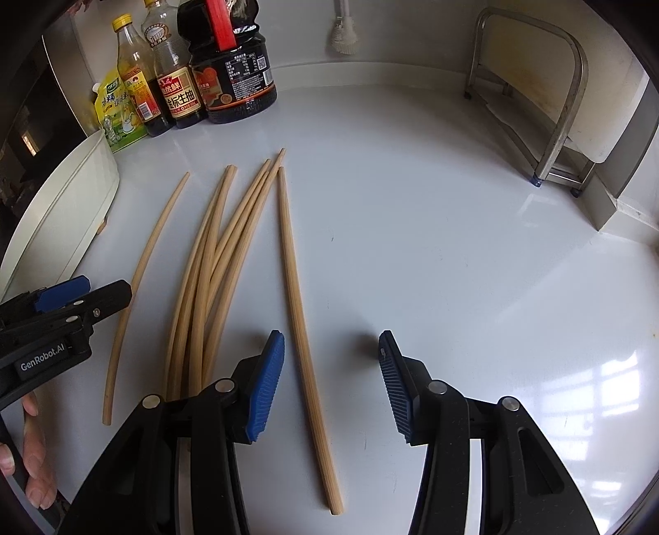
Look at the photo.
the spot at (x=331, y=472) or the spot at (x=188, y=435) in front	The spot at (x=188, y=435)
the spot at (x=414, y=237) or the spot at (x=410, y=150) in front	The spot at (x=414, y=237)
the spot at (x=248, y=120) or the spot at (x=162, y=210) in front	The spot at (x=162, y=210)
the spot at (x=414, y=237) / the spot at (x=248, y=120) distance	9.9 inches
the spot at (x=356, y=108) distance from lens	9.8 inches
